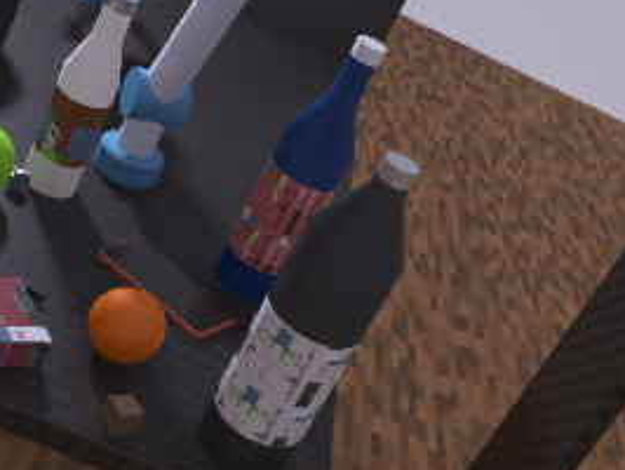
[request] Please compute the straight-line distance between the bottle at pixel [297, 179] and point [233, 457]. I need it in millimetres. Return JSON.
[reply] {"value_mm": 313}
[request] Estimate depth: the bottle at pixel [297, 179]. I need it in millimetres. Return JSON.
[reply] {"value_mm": 1254}
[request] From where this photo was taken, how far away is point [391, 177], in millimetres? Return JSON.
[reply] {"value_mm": 971}
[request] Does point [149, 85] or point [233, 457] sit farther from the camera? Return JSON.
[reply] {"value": "point [149, 85]"}
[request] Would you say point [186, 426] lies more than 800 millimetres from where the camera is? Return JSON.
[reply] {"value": true}
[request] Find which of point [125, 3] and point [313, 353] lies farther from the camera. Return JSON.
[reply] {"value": "point [125, 3]"}
